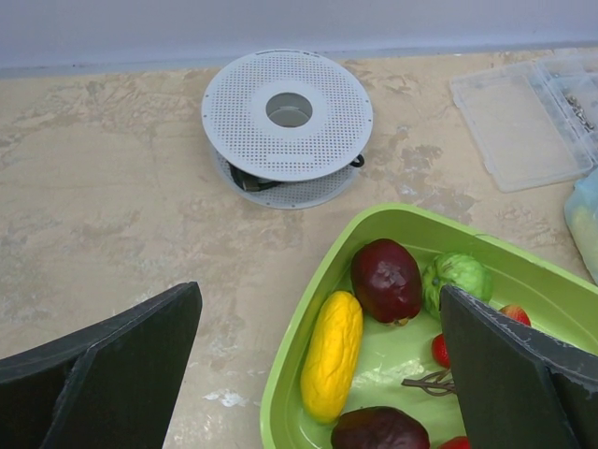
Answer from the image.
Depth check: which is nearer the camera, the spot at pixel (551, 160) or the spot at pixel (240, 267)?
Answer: the spot at pixel (240, 267)
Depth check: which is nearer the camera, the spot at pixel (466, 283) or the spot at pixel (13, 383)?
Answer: the spot at pixel (13, 383)
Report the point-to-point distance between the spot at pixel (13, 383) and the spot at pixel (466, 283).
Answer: ~37.5cm
